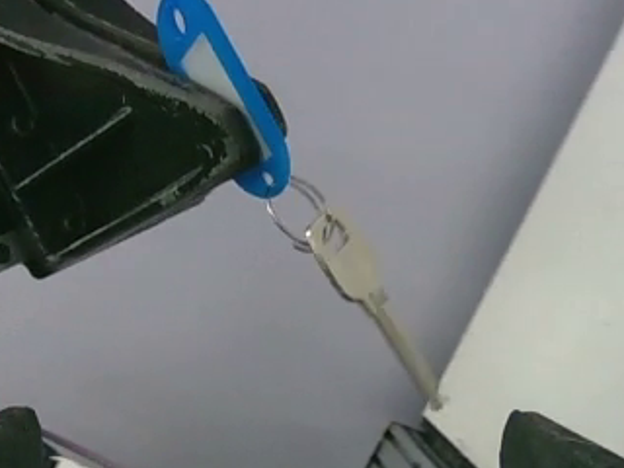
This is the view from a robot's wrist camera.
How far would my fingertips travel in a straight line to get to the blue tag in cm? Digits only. 8.2
